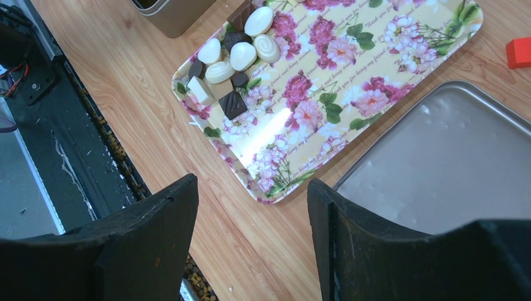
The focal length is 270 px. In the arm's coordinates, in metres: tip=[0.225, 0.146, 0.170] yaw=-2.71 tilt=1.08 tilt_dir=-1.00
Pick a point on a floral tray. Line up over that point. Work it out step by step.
Floral tray: pixel (364, 47)
Where the gripper would land: (290, 189)
Error right in the image ~ 0.085 m
Error up in the image ~ 0.155 m
Image right, in the arm's axes = (cos(yaw), sin(yaw)) = (cos(-2.71), sin(-2.71)) = (-0.908, -0.418)
Image up, in the arm's axes = (-sin(yaw), cos(yaw)) = (0.418, -0.908)
Move = error right * image right + error up * image up = 0.085 * (-0.908, -0.418) + 0.155 * (0.418, -0.908) = (-0.012, -0.176) m
New position = tip + move = (0.225, 0.146) + (-0.012, -0.176) = (0.213, -0.030) m
Length of the move = sqrt((-0.012)**2 + (-0.176)**2) = 0.176 m
Lined up before moving (within 0.02 m)? 0.176 >= 0.02, so no
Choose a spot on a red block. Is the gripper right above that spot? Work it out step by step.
Red block: pixel (515, 51)
Where the gripper would land: (290, 189)
Error right in the image ~ 0.214 m
Error up in the image ~ 0.126 m
Image right, in the arm's axes = (cos(yaw), sin(yaw)) = (cos(-2.71), sin(-2.71)) = (-0.908, -0.418)
Image up, in the arm's axes = (-sin(yaw), cos(yaw)) = (0.418, -0.908)
Move = error right * image right + error up * image up = 0.214 * (-0.908, -0.418) + 0.126 * (0.418, -0.908) = (-0.142, -0.204) m
New position = tip + move = (0.225, 0.146) + (-0.142, -0.204) = (0.083, -0.058) m
Length of the move = sqrt((-0.142)**2 + (-0.204)**2) = 0.249 m
Lined up (within 0.02 m)? 0.249 >= 0.02, so no
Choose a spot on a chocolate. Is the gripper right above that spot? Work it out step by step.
Chocolate: pixel (231, 103)
Where the gripper would land: (290, 189)
Error right in the image ~ -0.068 m
Error up in the image ~ 0.102 m
Image right, in the arm's axes = (cos(yaw), sin(yaw)) = (cos(-2.71), sin(-2.71)) = (-0.908, -0.418)
Image up, in the arm's axes = (-sin(yaw), cos(yaw)) = (0.418, -0.908)
Move = error right * image right + error up * image up = -0.068 * (-0.908, -0.418) + 0.102 * (0.418, -0.908) = (0.104, -0.064) m
New position = tip + move = (0.225, 0.146) + (0.104, -0.064) = (0.329, 0.082) m
Length of the move = sqrt(0.104**2 + (-0.064)**2) = 0.122 m
Lined up (within 0.02 m)? 0.122 >= 0.02, so no
